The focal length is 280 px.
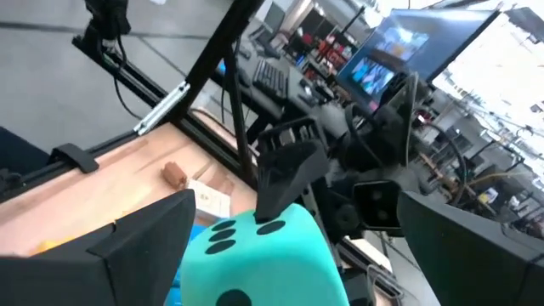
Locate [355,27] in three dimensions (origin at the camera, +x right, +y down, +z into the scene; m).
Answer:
(1.233, -1.855, 4.048)

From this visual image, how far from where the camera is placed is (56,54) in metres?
1.72

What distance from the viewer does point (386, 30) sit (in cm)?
121.6

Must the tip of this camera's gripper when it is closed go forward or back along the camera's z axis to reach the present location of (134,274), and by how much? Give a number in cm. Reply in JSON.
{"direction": "back", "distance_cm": 4.0}

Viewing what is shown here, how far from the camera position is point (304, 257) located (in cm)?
12.5

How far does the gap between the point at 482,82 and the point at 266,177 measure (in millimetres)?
5395

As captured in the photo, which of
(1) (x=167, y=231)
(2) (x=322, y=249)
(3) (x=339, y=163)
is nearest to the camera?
(1) (x=167, y=231)

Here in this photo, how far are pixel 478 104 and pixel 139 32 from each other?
5003mm

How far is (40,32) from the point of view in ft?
5.82

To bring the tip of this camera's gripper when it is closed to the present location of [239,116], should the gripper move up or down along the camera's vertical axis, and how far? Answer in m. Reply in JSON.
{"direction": "up", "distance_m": 0.102}

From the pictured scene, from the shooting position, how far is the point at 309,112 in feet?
3.38

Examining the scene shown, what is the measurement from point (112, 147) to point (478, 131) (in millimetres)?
5493

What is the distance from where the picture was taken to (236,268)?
124mm

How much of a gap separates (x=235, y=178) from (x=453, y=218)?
60.9cm

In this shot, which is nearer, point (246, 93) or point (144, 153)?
point (144, 153)

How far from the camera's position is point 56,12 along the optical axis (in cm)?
207.3

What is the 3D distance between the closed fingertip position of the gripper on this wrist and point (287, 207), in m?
0.07

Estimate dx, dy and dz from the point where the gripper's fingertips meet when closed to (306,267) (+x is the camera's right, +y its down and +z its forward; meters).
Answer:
(0.005, 0.032, 0.015)

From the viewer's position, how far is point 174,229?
0.293 ft

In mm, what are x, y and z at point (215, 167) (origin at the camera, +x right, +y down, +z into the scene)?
(-131, 30, 650)

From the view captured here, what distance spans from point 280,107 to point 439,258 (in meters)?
1.06

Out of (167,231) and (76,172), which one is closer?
(167,231)

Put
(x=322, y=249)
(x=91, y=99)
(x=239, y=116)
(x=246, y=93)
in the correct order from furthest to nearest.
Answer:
1. (x=91, y=99)
2. (x=246, y=93)
3. (x=239, y=116)
4. (x=322, y=249)

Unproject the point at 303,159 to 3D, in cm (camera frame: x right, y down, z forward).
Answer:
(2.6, 0.4, 22.4)

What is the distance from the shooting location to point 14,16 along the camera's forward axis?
1742 mm

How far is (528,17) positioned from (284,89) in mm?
3358

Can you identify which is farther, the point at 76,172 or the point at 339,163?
the point at 76,172
